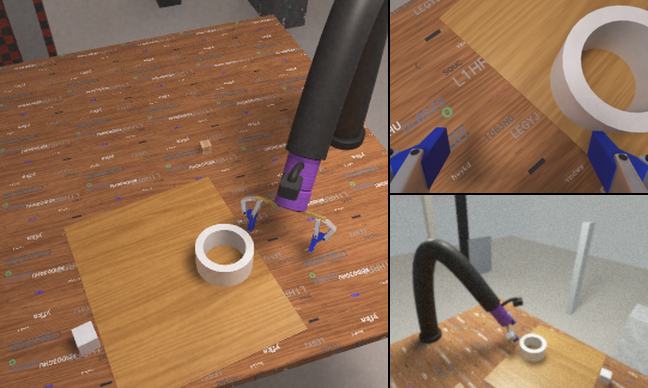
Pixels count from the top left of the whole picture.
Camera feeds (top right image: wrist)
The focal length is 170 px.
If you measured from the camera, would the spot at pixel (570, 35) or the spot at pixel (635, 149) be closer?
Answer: The nearer one is the spot at pixel (570, 35).
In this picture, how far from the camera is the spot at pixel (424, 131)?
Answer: I'd say 16.7 centimeters.
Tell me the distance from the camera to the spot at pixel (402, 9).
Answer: Close to 19.4 centimeters.
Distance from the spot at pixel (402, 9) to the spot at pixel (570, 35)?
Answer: I get 18.9 centimeters.
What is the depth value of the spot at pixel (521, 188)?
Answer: Roughly 15.8 centimeters from the viewpoint.
